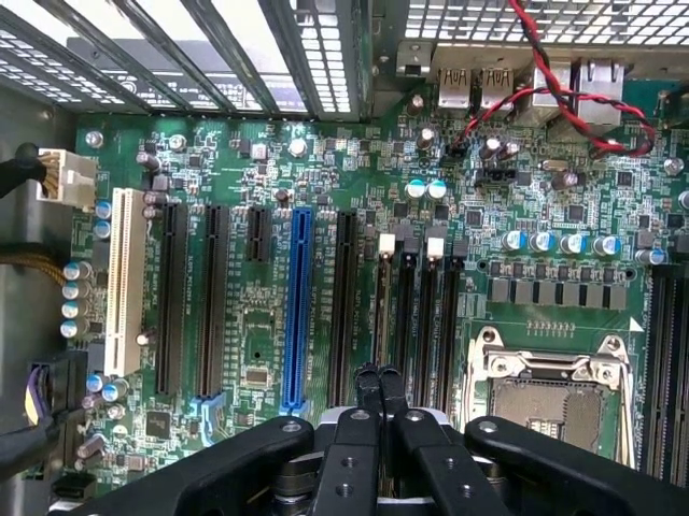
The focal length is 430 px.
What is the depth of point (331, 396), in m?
0.19
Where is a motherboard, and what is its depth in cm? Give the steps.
Position in the image: (266, 258)
Edges: (71, 297), (652, 270)
Size in the image = sqrt((652 - 71)^2 + (297 - 270)^2) = 582 px
Real size ≈ 26.9 cm
Depth = focal length * real size / size in the image = 430 * 26.9 / 582 = 19.9 cm
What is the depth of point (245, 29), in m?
0.12
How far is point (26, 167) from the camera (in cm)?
15.4
